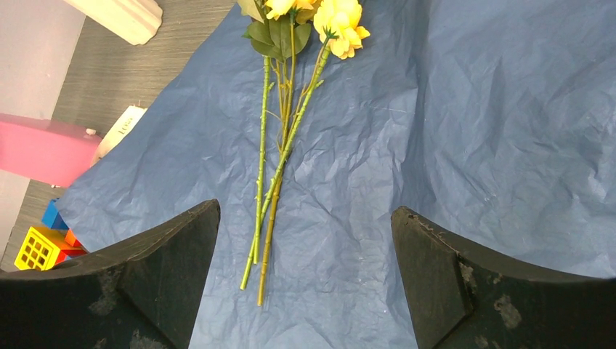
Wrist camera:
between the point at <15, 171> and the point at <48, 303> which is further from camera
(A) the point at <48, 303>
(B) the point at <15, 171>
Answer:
B
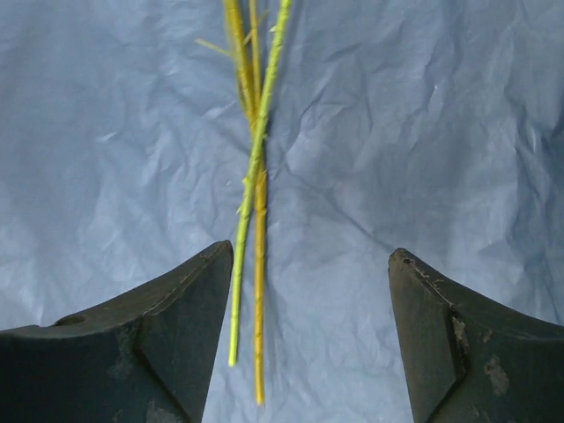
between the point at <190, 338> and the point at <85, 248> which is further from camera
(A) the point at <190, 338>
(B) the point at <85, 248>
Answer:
B
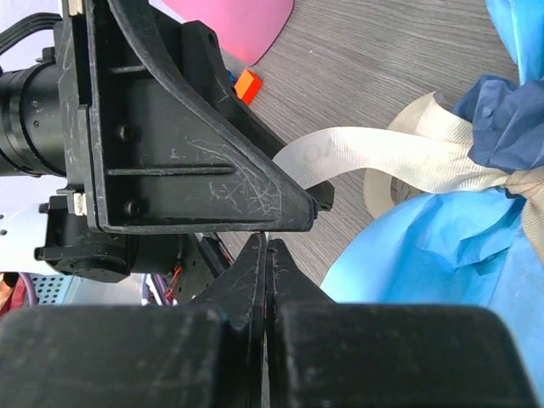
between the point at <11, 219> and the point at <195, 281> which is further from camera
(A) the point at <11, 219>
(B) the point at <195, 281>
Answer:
B
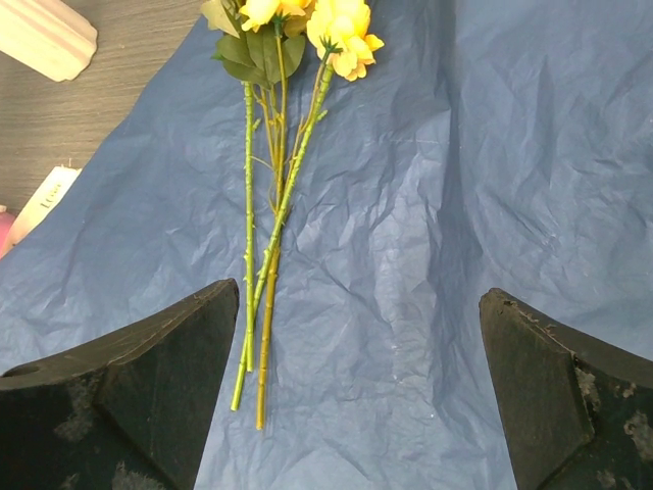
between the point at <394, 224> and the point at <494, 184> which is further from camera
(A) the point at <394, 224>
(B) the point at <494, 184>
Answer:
A
